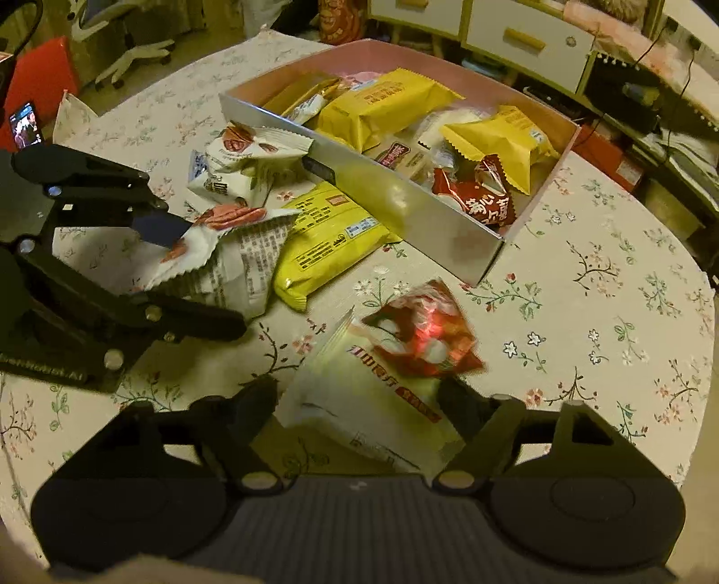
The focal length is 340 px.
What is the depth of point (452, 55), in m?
0.853
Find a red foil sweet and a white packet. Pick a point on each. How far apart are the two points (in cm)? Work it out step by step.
Red foil sweet: pixel (428, 339), depth ≈ 13.7 cm
White packet: pixel (345, 392), depth ≈ 14.5 cm
Difference across the image ≈ 4.2 cm
Depth difference = 14.5 - 13.7 = 0.8 cm
Distance = sqrt(difference across the image^2 + depth difference^2) = sqrt(4.2^2 + 0.8^2) = 4.3 cm
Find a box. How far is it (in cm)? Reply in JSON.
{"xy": [445, 234], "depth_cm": 17.3}
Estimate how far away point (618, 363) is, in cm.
16.4
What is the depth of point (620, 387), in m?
0.156
